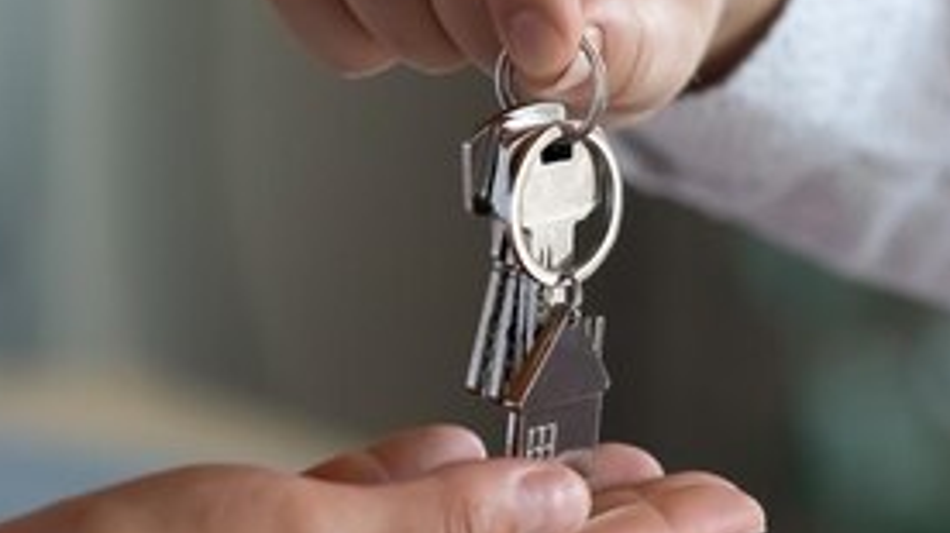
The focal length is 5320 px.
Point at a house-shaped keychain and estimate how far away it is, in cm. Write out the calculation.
Location: (559, 390)
Edge pixels: (535, 459), (579, 314)
Apparent span = √((579 − 535)² + (459 − 314)²) = 152 px
True span ≈ 2.9 cm
Distance = focal length × true span ÷ apparent span = 5320 × 2.9 ÷ 152 = 101.5 cm
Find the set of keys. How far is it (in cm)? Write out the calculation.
Location: (542, 263)
Edge pixels: (545, 459), (583, 42)
Apparent span = √((583 − 545)² + (459 − 42)²) = 419 px
True span ≈ 8.0 cm
Distance = focal length × true span ÷ apparent span = 5320 × 8.0 ÷ 419 = 101.6 cm
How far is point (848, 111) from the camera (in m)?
1.240
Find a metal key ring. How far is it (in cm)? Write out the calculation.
Location: (610, 204)
Edge pixels: (559, 287), (573, 125)
Apparent span = √((573 − 559)² + (287 − 125)²) = 163 px
True span ≈ 3.1 cm
Distance = focal length × true span ÷ apparent span = 5320 × 3.1 ÷ 163 = 101.2 cm
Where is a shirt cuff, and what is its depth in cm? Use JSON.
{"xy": [810, 25], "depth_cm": 120.4}
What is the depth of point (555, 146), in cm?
101.5
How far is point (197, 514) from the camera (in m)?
0.912
